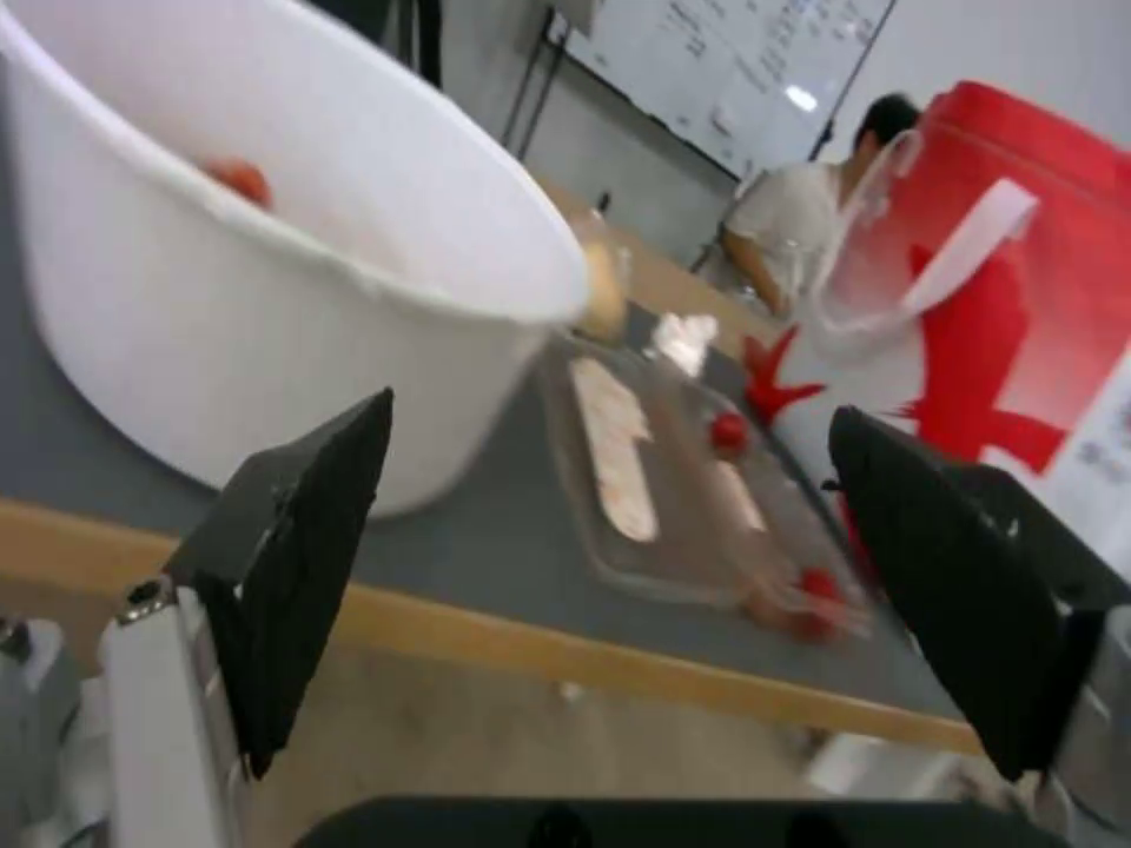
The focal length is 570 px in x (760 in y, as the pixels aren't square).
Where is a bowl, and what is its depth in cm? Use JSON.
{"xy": [270, 260], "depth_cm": 16.8}
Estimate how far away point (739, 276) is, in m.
2.122
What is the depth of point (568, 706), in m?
1.317
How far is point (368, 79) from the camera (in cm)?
33.5
